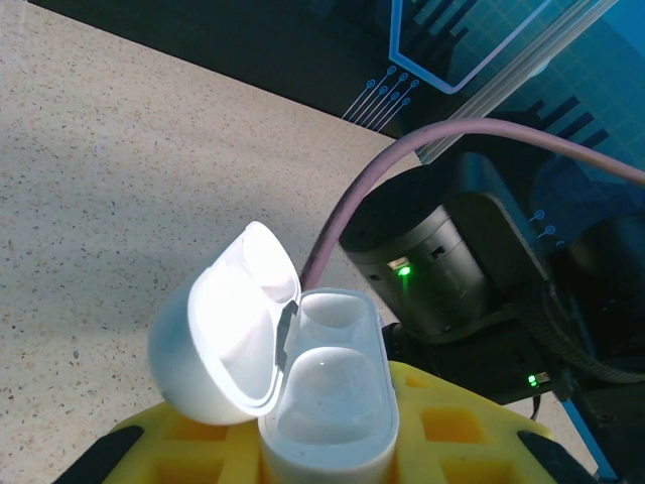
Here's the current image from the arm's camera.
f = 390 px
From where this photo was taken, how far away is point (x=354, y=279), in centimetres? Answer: 50.9 centimetres.
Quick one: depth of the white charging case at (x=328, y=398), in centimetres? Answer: 6.8 centimetres.
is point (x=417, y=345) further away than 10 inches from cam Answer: No.
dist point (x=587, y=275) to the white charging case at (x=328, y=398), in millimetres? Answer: 157 millimetres.
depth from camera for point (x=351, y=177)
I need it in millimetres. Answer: 654 millimetres.
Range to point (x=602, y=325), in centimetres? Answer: 15.6 centimetres.
